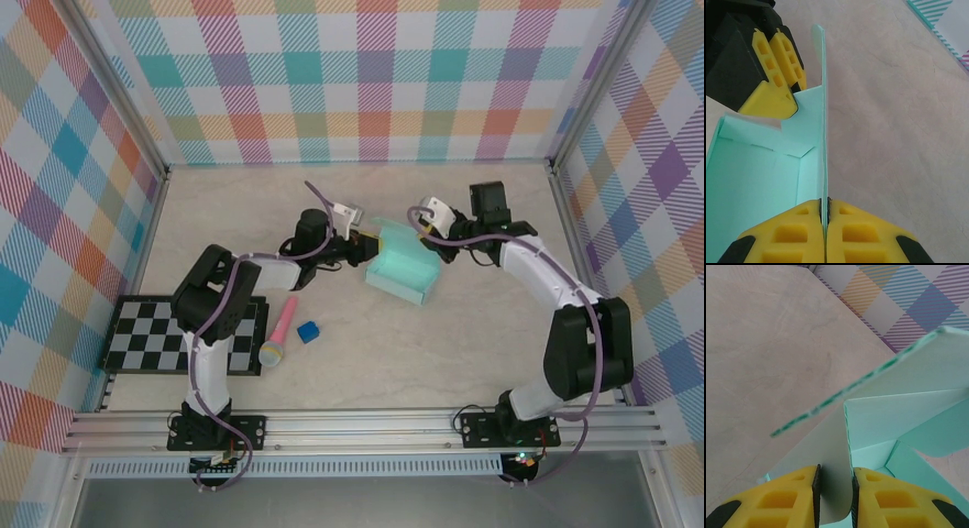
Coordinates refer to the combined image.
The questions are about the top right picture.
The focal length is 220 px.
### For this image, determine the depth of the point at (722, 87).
14.4 centimeters.

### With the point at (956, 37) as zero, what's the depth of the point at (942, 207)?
-14.5 centimeters.

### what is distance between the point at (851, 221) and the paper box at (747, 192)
18.6 centimeters.

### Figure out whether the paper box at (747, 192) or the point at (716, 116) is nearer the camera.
The paper box at (747, 192).

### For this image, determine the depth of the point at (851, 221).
7.1 centimeters.

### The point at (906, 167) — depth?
29.5 centimeters.

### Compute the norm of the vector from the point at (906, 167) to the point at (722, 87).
24.2 centimeters.

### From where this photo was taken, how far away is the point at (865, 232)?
7.0 centimeters.

